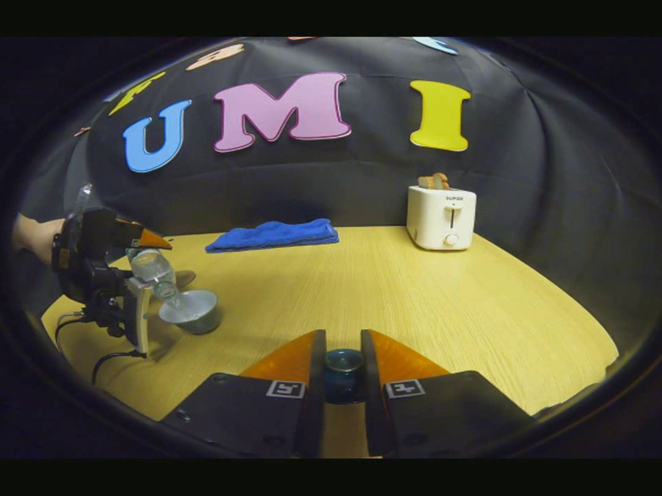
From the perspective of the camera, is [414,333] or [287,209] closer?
[414,333]

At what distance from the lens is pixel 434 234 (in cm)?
43.0

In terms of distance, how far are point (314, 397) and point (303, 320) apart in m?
0.213

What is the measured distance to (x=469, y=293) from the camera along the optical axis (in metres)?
0.293

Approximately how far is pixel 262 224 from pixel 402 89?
0.595 metres

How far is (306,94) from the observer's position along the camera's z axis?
440mm

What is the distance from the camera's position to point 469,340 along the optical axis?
0.200 metres

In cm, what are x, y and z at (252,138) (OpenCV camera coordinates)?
(-21.4, -33.6, 50.1)

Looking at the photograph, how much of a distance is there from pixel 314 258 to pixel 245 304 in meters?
0.198

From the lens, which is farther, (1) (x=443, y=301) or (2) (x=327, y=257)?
(2) (x=327, y=257)

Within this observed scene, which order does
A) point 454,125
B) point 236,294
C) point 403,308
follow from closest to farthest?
point 403,308
point 236,294
point 454,125

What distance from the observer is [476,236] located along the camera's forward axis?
0.534m

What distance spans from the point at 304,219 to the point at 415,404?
0.624 meters

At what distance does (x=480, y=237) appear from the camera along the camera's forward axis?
0.526 metres

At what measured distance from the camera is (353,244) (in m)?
0.531

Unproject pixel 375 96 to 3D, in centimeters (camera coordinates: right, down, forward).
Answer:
(10.6, -44.2, 43.2)

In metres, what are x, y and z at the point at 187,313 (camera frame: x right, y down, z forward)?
(-0.185, 0.092, 0.229)

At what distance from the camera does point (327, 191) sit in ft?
1.945

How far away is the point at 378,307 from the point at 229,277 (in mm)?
294

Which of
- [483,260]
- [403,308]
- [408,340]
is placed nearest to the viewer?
[408,340]

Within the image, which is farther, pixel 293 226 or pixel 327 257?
pixel 293 226

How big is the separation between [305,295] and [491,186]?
62.7 cm

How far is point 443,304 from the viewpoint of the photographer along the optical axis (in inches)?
10.86
